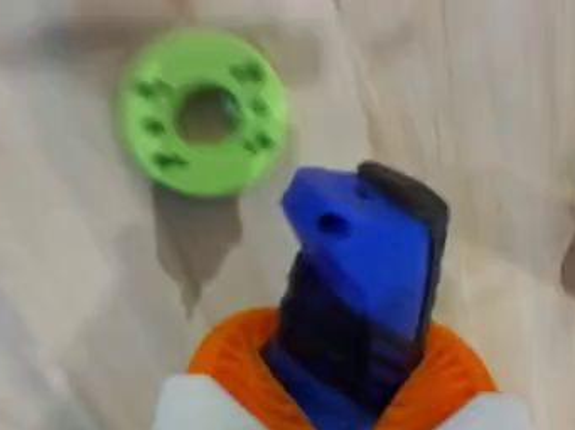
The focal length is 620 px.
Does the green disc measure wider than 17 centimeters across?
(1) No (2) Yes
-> 1
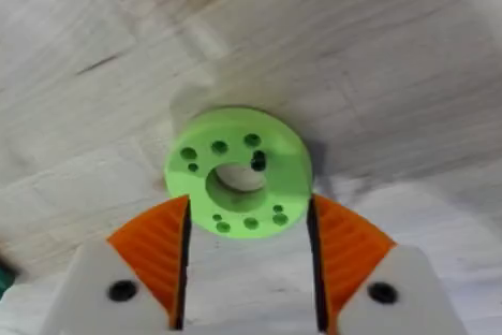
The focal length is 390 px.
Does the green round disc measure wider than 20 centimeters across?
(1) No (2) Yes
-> 1
